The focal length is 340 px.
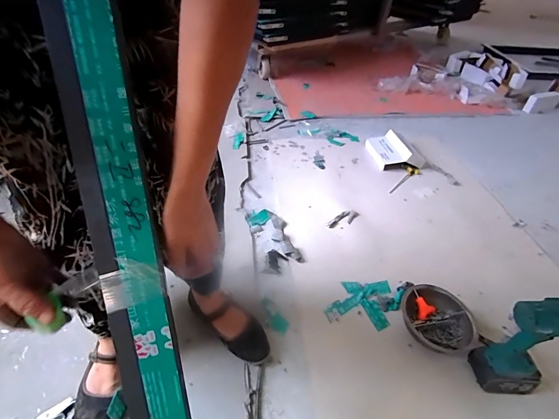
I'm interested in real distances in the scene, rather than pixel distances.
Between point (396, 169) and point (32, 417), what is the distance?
4.415ft

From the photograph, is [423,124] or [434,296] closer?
[434,296]

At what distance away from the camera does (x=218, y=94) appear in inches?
13.62

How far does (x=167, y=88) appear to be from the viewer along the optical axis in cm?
47.7

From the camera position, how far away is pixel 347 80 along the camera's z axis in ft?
7.72

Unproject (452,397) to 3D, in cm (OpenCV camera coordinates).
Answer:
(37.9, 41.2, 73.7)

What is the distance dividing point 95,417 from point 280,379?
1.237ft

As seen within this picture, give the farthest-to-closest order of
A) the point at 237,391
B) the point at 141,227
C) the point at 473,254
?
1. the point at 473,254
2. the point at 237,391
3. the point at 141,227

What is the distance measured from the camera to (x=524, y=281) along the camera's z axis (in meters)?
0.97

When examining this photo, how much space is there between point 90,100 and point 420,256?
98.5cm

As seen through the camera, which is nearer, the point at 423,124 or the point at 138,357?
the point at 138,357

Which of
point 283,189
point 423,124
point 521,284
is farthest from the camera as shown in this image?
point 423,124

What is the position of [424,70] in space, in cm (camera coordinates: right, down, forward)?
(92.4, -88.9, 214.5)

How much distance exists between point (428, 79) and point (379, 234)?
141.9cm

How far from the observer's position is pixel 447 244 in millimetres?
1103

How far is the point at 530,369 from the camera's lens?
69.3 centimetres

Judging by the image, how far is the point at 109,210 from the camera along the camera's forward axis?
0.36m

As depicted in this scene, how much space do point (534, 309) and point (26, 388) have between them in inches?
41.05

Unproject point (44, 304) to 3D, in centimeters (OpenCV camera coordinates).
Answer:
(-25.4, 10.3, 36.3)

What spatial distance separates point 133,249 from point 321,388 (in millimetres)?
578

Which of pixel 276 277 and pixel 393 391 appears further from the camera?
pixel 276 277

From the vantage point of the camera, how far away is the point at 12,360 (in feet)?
2.52

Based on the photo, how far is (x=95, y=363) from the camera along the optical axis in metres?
0.71
